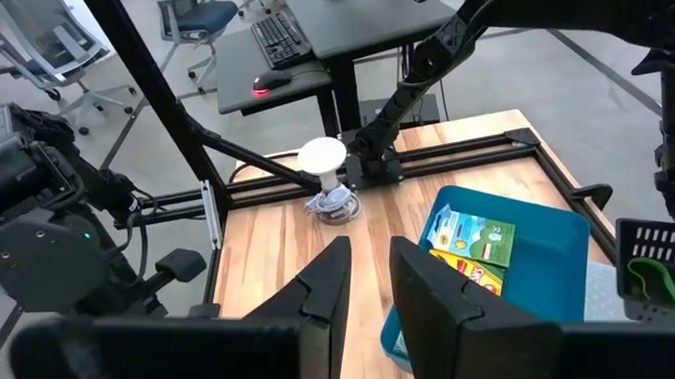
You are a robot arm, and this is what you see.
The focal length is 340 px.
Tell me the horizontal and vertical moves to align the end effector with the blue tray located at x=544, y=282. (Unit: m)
right: 0.259 m and down: 0.212 m
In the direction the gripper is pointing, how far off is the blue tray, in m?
0.276 m
